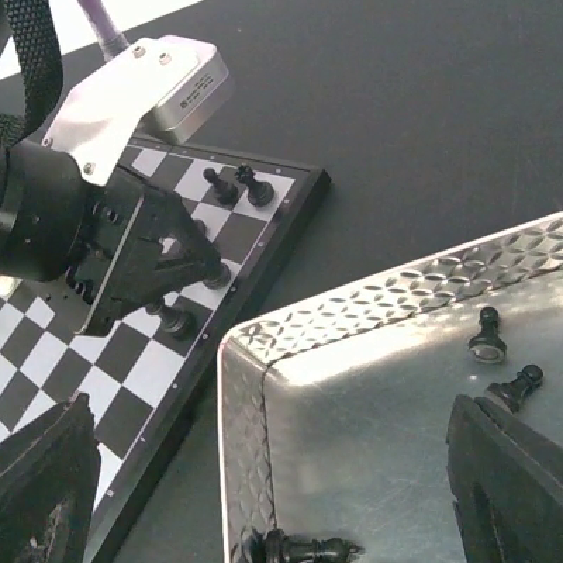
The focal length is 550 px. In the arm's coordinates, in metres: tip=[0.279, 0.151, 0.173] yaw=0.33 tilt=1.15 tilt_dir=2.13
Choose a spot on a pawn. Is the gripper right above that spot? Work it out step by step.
Pawn: at (259, 193)
Spot straight below the gripper: (462, 552)
Offset right in the image ≈ -0.076 m
Offset up in the image ≈ 0.196 m
Image right, in the arm's axes = (cos(yaw), sin(yaw)) = (cos(0.33), sin(0.33)) = (0.946, 0.324)
Image up, in the arm's axes = (-sin(yaw), cos(yaw)) = (-0.324, 0.946)
Move = offset right × image right + offset up × image up = -0.076 × (0.946, 0.324) + 0.196 × (-0.324, 0.946) = (-0.135, 0.161) m
Target = tip + move = (0.279, 0.151) + (-0.135, 0.161) = (0.144, 0.312) m
Length of the move = √((-0.135)² + 0.161²) = 0.210 m
Lined up (within 0.02 m)? 0.210 ≥ 0.02, so no
